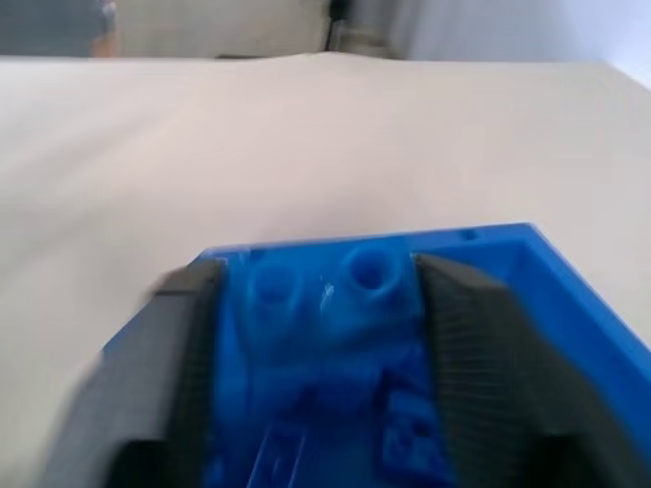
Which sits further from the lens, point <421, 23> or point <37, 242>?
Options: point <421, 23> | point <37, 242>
point <421, 23>
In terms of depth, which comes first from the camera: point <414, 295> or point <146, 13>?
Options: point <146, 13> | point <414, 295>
point <414, 295>
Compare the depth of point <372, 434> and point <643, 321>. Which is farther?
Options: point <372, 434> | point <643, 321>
point <643, 321>
